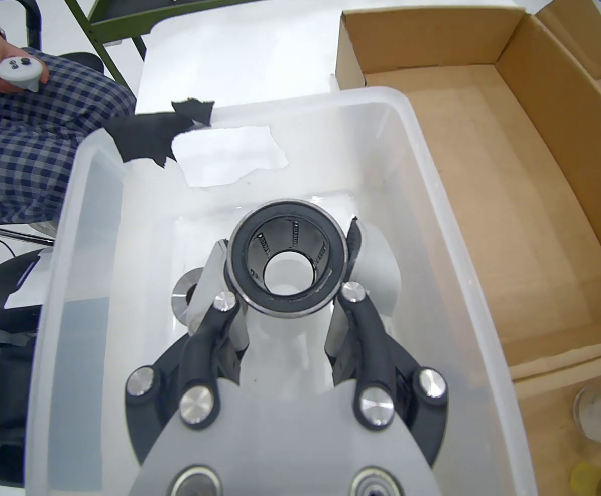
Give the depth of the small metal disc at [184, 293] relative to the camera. 152 mm
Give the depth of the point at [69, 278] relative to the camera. 111 mm
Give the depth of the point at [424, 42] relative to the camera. 250 mm
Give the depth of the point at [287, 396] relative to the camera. 176 mm
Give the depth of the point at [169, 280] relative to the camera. 207 mm
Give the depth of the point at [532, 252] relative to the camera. 199 mm
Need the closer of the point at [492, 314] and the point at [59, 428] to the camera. the point at [59, 428]
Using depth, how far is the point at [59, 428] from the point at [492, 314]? 272 mm
